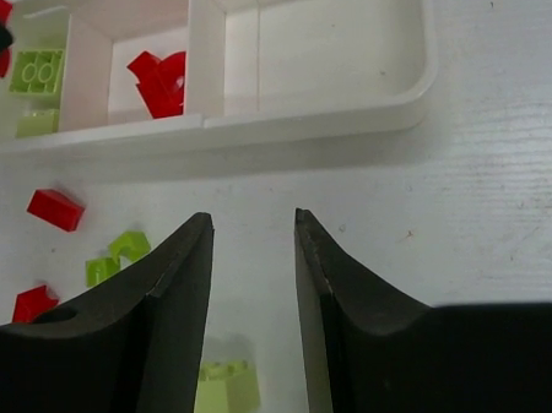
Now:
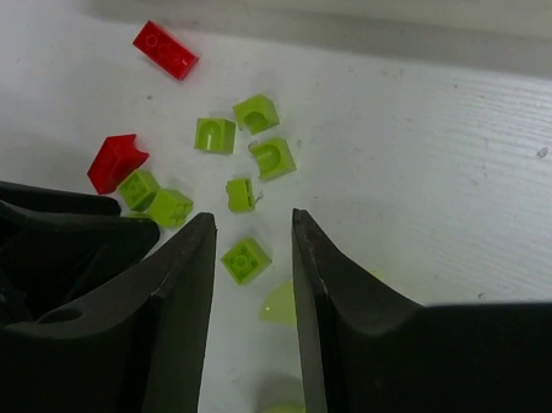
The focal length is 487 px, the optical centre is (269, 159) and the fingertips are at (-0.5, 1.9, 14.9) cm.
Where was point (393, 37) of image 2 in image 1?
[219, 161]
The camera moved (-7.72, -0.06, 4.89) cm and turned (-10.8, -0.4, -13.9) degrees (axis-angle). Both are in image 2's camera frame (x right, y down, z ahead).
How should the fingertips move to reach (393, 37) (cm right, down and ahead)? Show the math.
In image 1: (219, 161)
Lens distortion: small
With the camera's turn undone = (219, 161) rotated by (10.8, 0.4, 13.9) degrees = (234, 57)
Shift in x = 234 − 393 = -159 px
Pixels from centre = 234 − 269 = -35 px
Depth = (focal length × move right − pixels from centre × move ahead) / shift = (487 × (-7.72) − (-35) × 4.89) / (-159) = (-3759.64 − (-171.15)) / (-159) = -3588.49 / (-159) = 22.6 cm
Right of the camera = (x − centre x) × depth / focal length = (393 − 269) × 22.6 / 487 = 5.8 cm
Down from the camera = (y − centre y) × depth / focal length = (37 − 159) × 22.6 / 487 = -5.7 cm
From the fingertips = (right, down, depth) − fingertips = (5.8, -5.7, 22.6) − (-0.5, 1.9, 14.9) = (6.3, -7.6, 7.7) cm
Would the fingertips close on that exact spot? no
